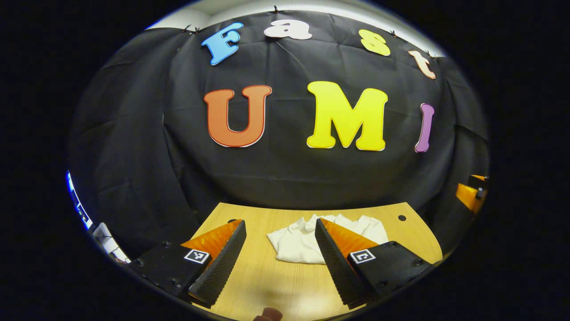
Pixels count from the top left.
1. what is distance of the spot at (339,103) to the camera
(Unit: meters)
0.533m.
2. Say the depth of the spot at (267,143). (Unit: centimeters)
62.9cm.
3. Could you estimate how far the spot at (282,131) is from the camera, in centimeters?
61.1cm.
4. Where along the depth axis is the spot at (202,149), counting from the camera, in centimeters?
63.7cm.
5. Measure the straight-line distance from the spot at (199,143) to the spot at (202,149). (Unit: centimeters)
3.7cm.
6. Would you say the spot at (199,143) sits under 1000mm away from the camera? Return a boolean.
True
